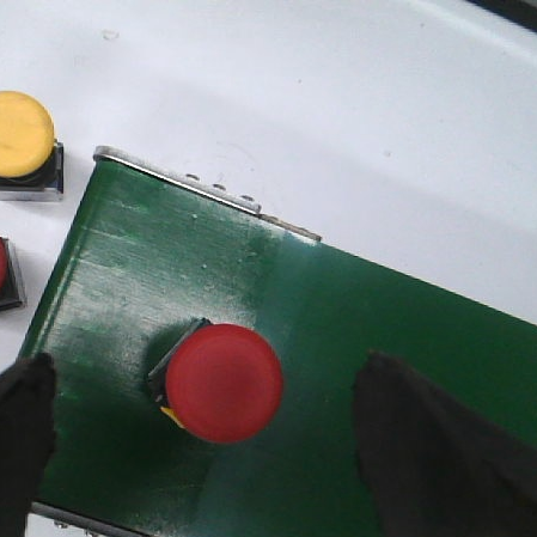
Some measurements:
<question>Along the viewing direction, how far away is the yellow button near <10, 132>?
A. 25.5 centimetres
B. 52.3 centimetres</question>
<answer>A. 25.5 centimetres</answer>
<question>Depth estimate for the red button near <224, 383>, please.
A. 29.6 centimetres
B. 18.9 centimetres</question>
<answer>B. 18.9 centimetres</answer>
<question>I'm wondering whether the red button near <224, 383> is less wide than 7 centimetres.
A. Yes
B. No</question>
<answer>A. Yes</answer>
